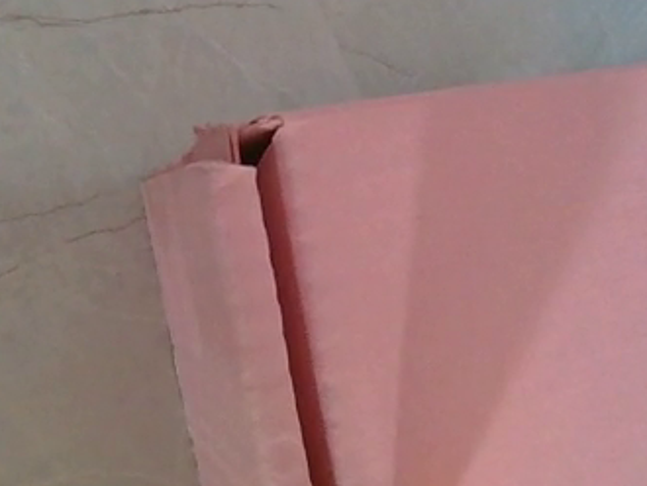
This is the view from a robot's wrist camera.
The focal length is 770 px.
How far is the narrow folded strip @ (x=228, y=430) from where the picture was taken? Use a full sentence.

The narrow folded strip @ (x=228, y=430) is at a depth of 10.2 cm.

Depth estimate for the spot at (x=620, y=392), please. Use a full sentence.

Along the camera's viewing axis, the spot at (x=620, y=392) is 12.8 cm out.

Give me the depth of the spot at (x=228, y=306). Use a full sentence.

Measured from the camera, the spot at (x=228, y=306) is 9.1 cm away.

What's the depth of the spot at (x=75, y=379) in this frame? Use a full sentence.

Along the camera's viewing axis, the spot at (x=75, y=379) is 10.7 cm out.

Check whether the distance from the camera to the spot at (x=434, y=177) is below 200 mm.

Yes

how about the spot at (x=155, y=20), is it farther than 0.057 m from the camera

Yes

